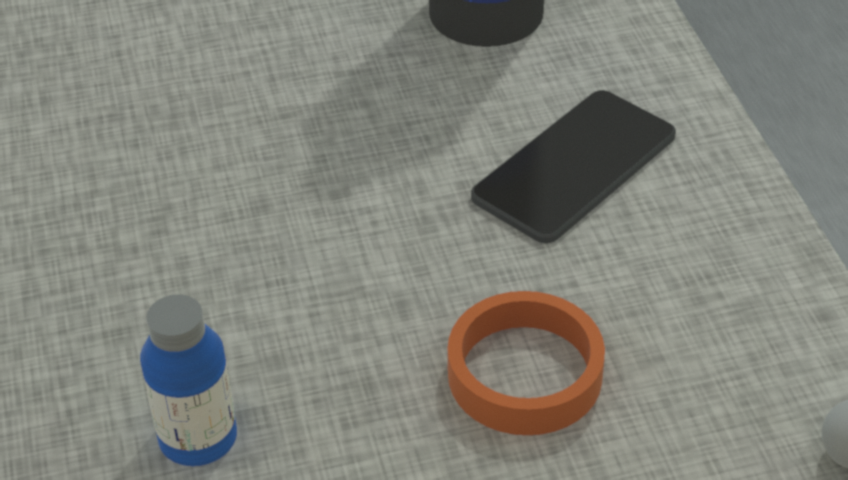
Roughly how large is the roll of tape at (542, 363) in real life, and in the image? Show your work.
True size ≈ 9.1 cm
Opposite edges: (448, 363), (603, 363)
Size in the image = 603 - 448 = 155 px
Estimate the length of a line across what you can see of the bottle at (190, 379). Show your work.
True size ≈ 4.5 cm
Opposite edges: (146, 388), (227, 372)
Size in the image = √((227 - 146)² + (388 - 372)²) = 83 px
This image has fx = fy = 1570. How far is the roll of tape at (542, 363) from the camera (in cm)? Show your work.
Depth = focal length × true size / size in the image = 1570 × 9.1 / 155 = 92.2 cm
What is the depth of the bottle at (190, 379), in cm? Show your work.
Depth = focal length × true size / size in the image = 1570 × 4.5 / 83 = 85.1 cm
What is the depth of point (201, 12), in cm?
120.8
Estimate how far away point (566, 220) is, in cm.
102.5
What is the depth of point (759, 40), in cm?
234.0
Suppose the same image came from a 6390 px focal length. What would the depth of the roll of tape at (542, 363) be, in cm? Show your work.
Depth = focal length × true size / size in the image = 6390 × 9.1 / 155 = 375.2 cm
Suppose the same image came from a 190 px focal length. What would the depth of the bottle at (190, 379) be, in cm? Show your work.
Depth = focal length × true size / size in the image = 190 × 4.5 / 83 = 10.3 cm
